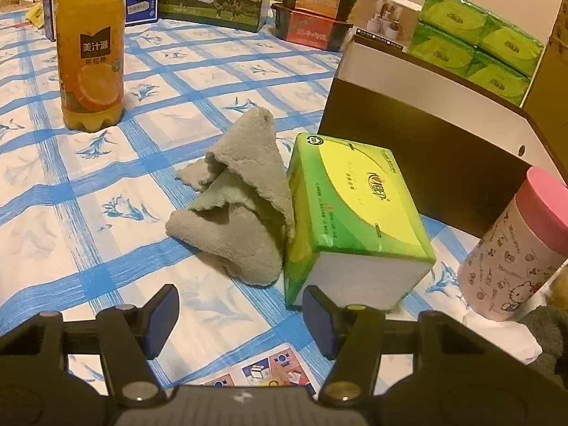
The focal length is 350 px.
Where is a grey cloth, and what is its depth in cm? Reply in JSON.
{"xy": [242, 220], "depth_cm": 26.2}
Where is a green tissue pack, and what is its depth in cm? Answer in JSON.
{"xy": [361, 243], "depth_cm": 21.7}
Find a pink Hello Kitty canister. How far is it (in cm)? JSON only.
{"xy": [507, 264], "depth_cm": 24.4}
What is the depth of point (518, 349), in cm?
24.1
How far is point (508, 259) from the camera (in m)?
0.242
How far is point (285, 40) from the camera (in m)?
0.779
